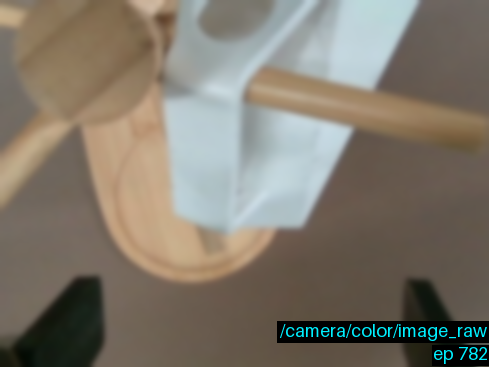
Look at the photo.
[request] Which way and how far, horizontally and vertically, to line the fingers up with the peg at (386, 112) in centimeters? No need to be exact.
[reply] Translate 3 centimeters to the right and 7 centimeters up.
